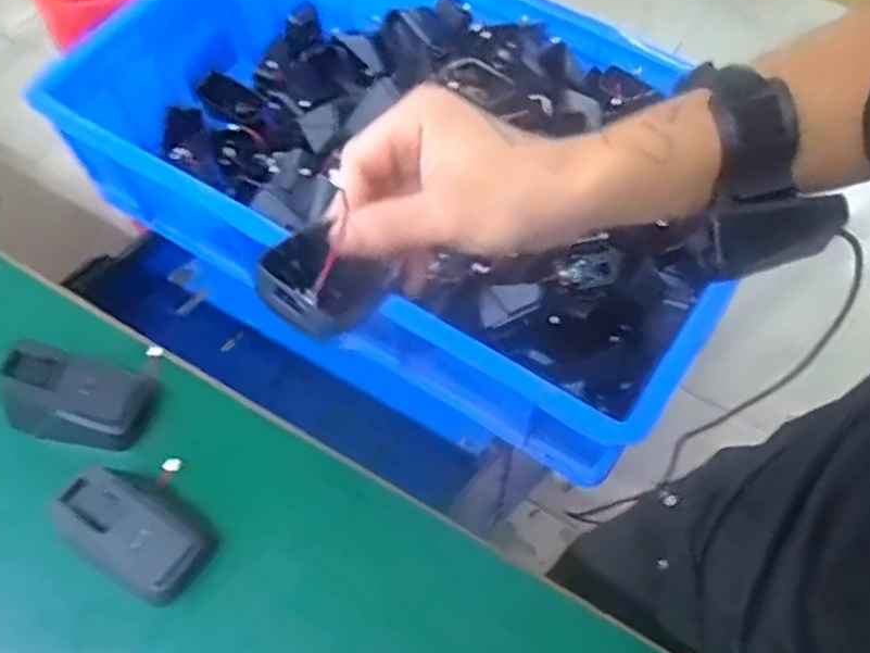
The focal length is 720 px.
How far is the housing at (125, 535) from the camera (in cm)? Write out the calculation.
Endpoints: (80, 474), (190, 584)
Actual size: about 7.2 cm
Size in the image = sqrt((190 - 80)^2 + (584 - 474)^2) = 156 px
Distance = focal length * actual size / size in the image = 720 * 7.2 / 156 = 33.2 cm
